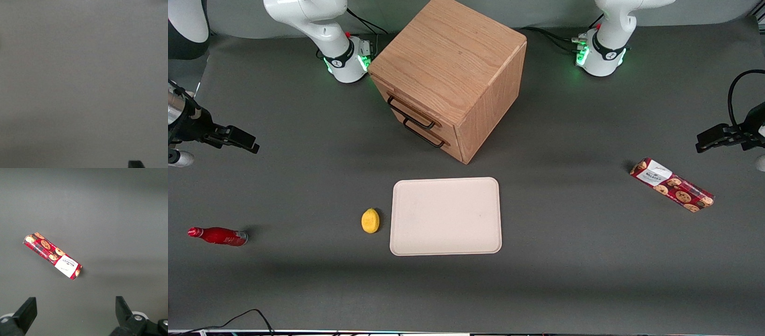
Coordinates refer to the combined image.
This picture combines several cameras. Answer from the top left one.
### Need to know the nearer one: the spot at pixel x=64, y=38 or the spot at pixel x=142, y=167. Tell me briefly.
The spot at pixel x=142, y=167, it seems.

### Estimate the distance between the camera and the spot at pixel x=111, y=109. Tell me briefly.
About 59.6 cm.

### How far off is the spot at pixel x=2, y=132 from whoever took this picture? Tell me briefly.
58.6 cm from the camera.

